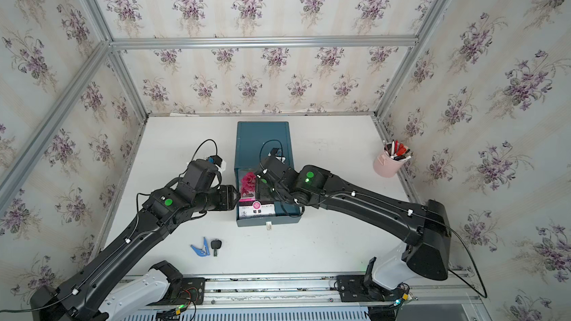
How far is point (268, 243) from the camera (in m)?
0.838
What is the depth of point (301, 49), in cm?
102.3
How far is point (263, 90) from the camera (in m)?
1.163
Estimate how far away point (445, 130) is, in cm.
87.5
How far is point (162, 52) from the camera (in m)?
1.009
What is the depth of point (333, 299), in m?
0.735
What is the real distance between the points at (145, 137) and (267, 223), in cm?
72.9
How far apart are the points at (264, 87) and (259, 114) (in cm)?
15.3
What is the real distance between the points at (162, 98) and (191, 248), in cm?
70.6
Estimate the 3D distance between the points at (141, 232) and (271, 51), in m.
0.829
